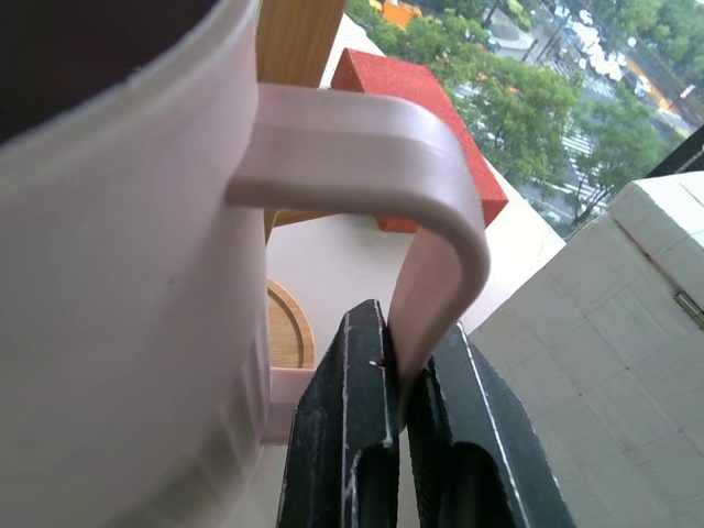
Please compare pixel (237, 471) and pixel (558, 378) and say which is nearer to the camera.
pixel (237, 471)
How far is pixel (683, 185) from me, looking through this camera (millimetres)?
187
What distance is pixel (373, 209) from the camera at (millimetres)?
56
